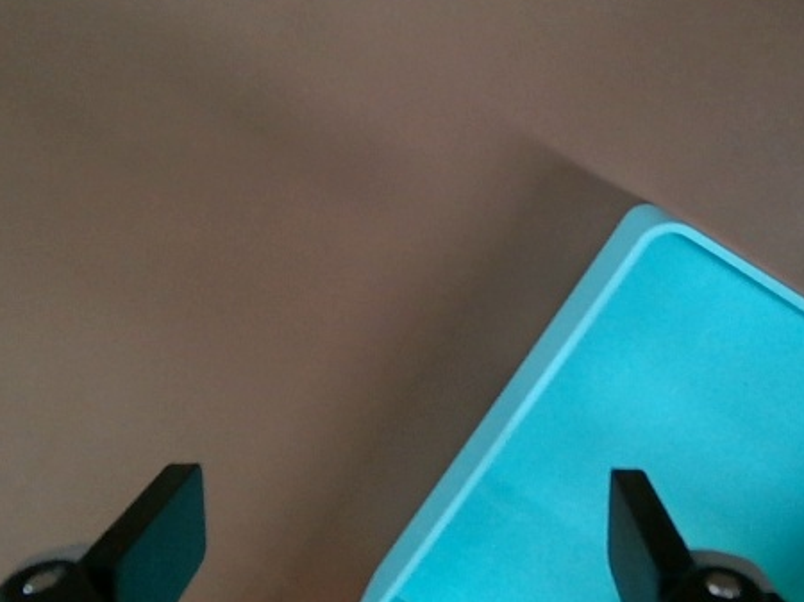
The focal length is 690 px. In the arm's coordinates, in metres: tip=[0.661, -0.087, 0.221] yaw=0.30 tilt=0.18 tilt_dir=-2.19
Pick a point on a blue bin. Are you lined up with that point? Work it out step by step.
Blue bin: pixel (740, 411)
Spot straight below the gripper: (489, 259)
Offset right in the picture ≈ 0.136 m
Offset up in the picture ≈ -0.082 m
Picture right, in the arm's axes = (cos(yaw), sin(yaw)) = (cos(0.30), sin(0.30)) = (0.955, 0.296)
Picture up, in the arm's axes = (-sin(yaw), cos(yaw)) = (-0.296, 0.955)
Move = offset right × picture right + offset up × picture up = 0.136 × (0.955, 0.296) + (-0.082) × (-0.296, 0.955) = (0.154, -0.038) m
Goal = tip + move = (0.661, -0.087) + (0.154, -0.038) = (0.815, -0.125) m
Length of the move = √(0.154² + (-0.038)²) = 0.159 m
Lined up (within 0.02 m)? 0.159 ≥ 0.02, so no
